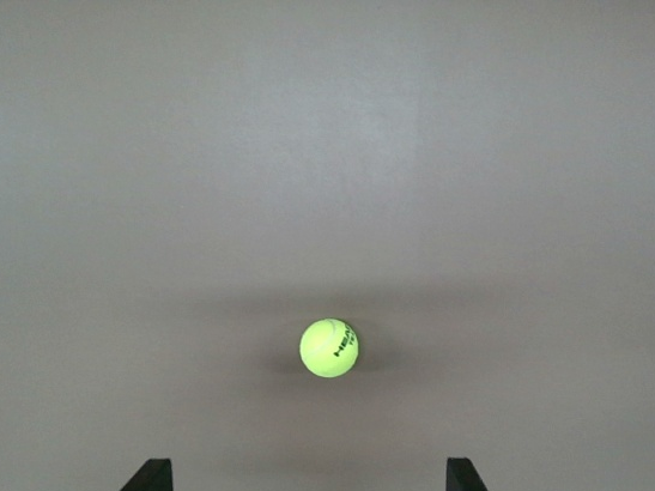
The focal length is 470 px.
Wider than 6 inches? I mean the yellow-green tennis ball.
nope
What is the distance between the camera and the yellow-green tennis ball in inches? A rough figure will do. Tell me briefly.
19 inches.
